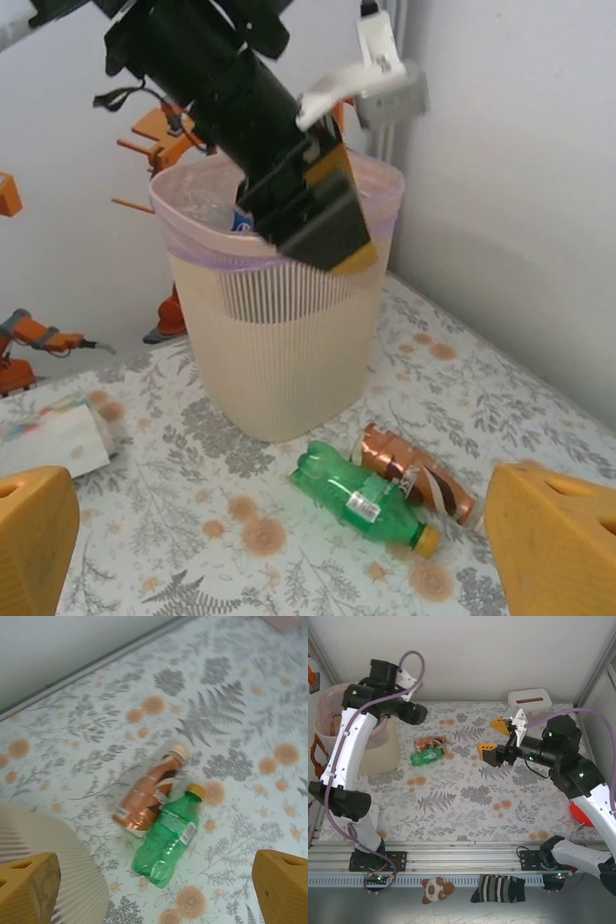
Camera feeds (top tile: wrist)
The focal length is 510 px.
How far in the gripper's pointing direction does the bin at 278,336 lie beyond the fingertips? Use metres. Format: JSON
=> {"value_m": 0.398}
